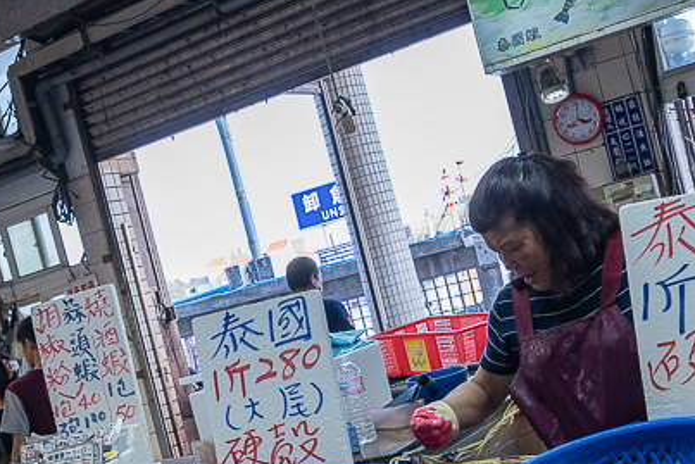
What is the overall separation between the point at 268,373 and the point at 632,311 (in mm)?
837

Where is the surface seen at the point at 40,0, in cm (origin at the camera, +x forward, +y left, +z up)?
(741, 203, 152)

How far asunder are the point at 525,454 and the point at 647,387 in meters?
0.61

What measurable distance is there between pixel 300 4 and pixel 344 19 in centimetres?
32

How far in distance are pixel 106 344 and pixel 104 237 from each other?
322cm

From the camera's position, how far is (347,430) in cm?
260

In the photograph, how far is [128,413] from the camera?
457cm

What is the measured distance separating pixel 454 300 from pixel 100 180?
38.1ft

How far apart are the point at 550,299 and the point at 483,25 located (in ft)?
11.2

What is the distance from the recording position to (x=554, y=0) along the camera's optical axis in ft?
19.1

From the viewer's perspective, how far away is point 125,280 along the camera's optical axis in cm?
778

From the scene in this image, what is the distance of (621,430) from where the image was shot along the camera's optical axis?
2.20 m

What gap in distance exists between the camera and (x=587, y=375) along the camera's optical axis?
2.60m

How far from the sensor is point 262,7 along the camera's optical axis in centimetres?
697

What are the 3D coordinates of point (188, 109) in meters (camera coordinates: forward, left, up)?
(7.39, 1.05, 0.79)

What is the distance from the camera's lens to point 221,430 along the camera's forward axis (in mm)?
2680

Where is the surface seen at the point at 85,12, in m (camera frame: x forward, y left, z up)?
(7.53, 1.76, 1.46)

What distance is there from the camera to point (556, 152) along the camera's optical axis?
6181mm
